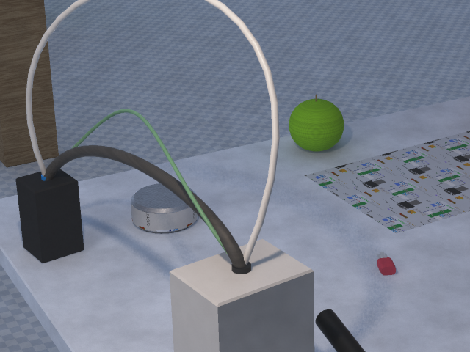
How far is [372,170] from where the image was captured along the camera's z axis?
170.4 centimetres

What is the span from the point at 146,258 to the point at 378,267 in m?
0.279

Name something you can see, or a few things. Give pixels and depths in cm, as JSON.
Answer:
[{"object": "plug", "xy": [385, 264], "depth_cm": 143.2}]

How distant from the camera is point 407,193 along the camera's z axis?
64.31 inches

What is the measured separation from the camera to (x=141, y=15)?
4550 mm

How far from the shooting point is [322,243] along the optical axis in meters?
1.509

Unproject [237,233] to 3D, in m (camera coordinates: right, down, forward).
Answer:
(0.003, 0.072, 1.541)

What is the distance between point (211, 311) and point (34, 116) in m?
2.267

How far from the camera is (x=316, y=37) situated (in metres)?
4.252

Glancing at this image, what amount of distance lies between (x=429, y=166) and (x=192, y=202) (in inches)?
24.34

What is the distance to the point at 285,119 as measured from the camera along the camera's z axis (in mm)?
3563

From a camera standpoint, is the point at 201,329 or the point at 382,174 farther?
the point at 382,174

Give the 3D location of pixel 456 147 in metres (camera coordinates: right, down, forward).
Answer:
(0.318, -0.041, 1.768)

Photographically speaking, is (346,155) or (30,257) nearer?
(30,257)

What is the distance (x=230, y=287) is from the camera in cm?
110.8

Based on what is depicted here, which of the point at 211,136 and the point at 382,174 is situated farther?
the point at 211,136

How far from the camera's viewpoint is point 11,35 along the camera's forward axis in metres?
3.172

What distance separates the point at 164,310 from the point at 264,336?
268 mm
